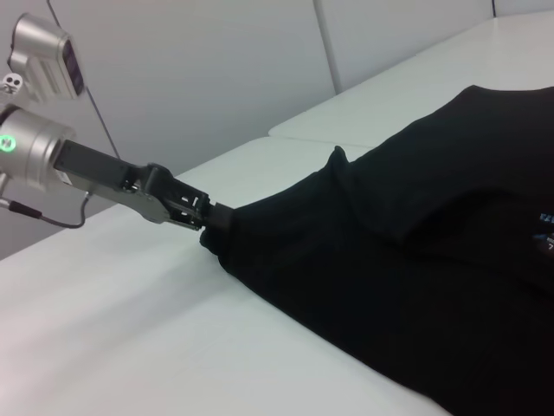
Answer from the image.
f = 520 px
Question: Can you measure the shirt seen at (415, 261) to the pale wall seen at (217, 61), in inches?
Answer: Looks like 23.4 inches.

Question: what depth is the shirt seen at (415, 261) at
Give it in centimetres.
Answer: 37.6 centimetres.

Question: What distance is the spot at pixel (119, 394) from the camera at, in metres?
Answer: Its depth is about 0.350 metres.

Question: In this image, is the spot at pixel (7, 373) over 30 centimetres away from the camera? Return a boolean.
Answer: true

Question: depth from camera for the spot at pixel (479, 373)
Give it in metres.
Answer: It's about 0.269 metres away.

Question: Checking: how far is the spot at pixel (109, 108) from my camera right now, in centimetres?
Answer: 81.9 centimetres or so.

